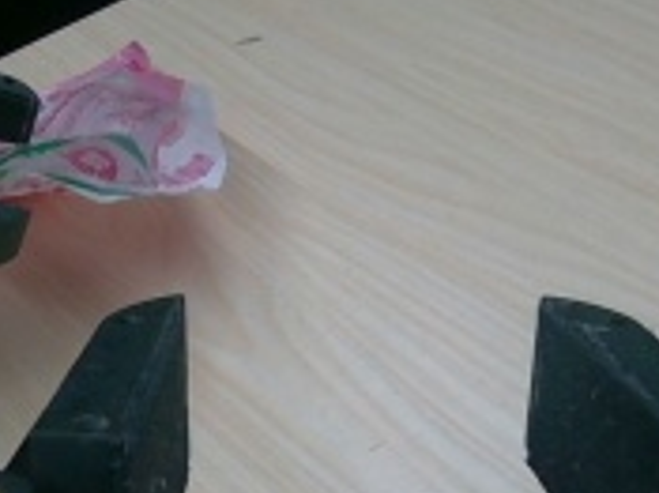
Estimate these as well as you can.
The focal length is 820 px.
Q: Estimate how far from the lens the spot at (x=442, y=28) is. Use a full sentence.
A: Seen from the camera, the spot at (x=442, y=28) lies at a depth of 46.8 cm.
